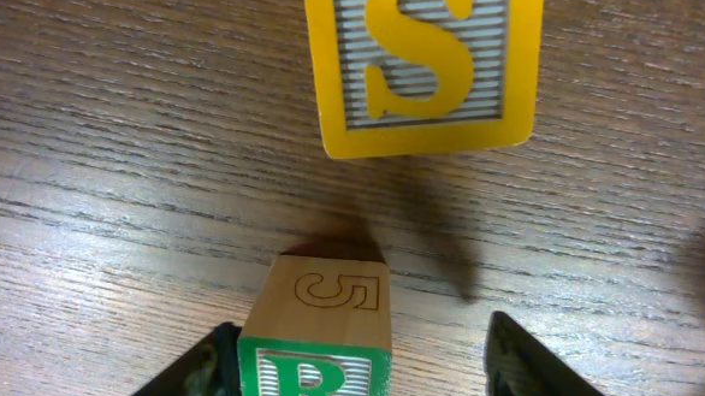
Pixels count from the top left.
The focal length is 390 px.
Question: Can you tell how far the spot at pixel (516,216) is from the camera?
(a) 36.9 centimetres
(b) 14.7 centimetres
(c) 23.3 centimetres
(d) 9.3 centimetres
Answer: d

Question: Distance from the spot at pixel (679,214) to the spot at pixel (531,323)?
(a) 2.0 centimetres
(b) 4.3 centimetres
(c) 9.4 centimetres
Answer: b

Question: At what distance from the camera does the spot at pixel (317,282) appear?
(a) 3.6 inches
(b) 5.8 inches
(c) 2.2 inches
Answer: a

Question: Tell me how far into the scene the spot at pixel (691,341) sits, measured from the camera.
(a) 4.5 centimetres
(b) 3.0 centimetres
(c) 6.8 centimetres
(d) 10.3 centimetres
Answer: d

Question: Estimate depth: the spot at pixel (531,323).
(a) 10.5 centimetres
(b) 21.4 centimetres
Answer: a

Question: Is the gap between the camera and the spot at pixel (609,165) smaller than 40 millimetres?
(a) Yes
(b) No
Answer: b

